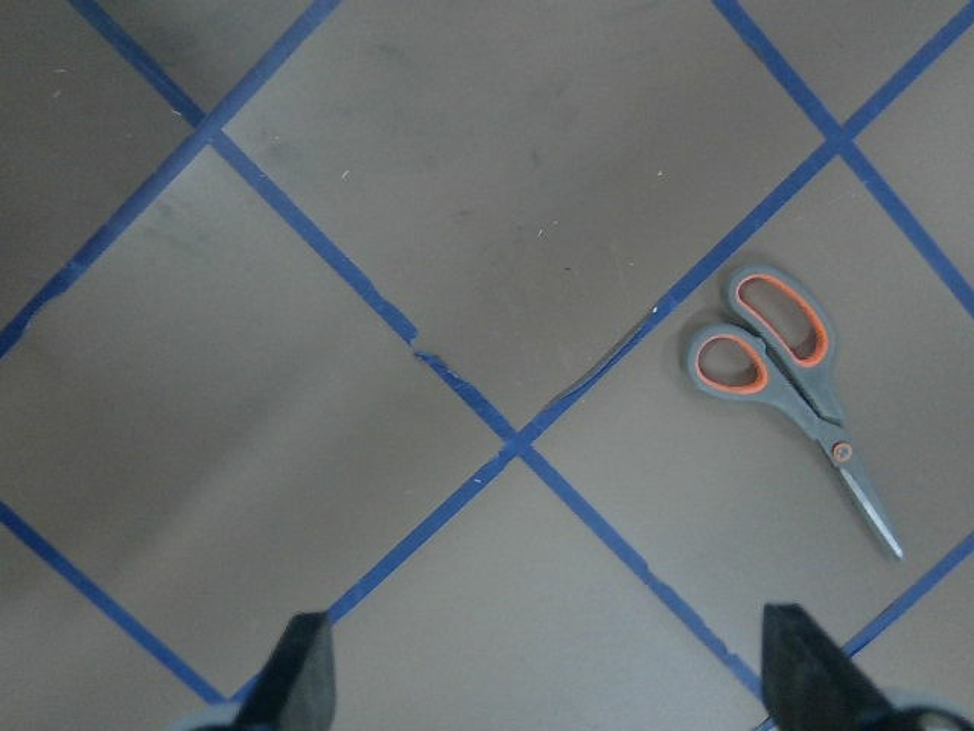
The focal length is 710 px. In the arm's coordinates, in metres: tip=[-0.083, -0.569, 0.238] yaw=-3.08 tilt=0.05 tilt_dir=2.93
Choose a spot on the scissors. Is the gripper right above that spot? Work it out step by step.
Scissors: pixel (808, 398)
Going straight down, the gripper lands at: (496, 421)
Error right in the image ~ 0.175 m
Error up in the image ~ 0.009 m
Image right, in the arm's axes = (cos(yaw), sin(yaw)) = (cos(-3.08), sin(-3.08)) = (-0.998, -0.062)
Image up, in the arm's axes = (-sin(yaw), cos(yaw)) = (0.062, -0.998)
Move = error right * image right + error up * image up = 0.175 * (-0.998, -0.062) + 0.009 * (0.062, -0.998) = (-0.174, -0.020) m
Goal = tip + move = (-0.083, -0.569) + (-0.174, -0.020) = (-0.257, -0.589) m
Length of the move = sqrt((-0.174)**2 + (-0.020)**2) = 0.175 m
Lined up (within 0.02 m)? 0.175 >= 0.02, so no
